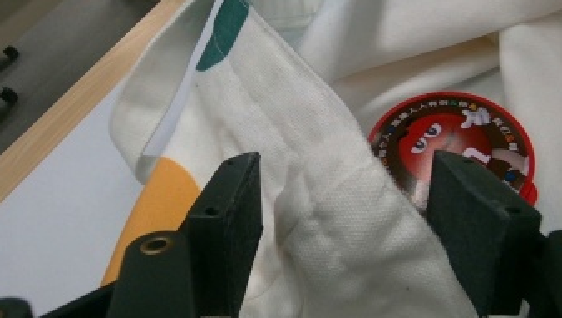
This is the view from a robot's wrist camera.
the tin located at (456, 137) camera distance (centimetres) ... 14
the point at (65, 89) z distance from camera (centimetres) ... 153
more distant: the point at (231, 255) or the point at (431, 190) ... point at (431, 190)
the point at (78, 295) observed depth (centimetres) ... 25
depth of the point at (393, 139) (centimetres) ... 15
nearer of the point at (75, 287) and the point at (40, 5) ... point at (75, 287)
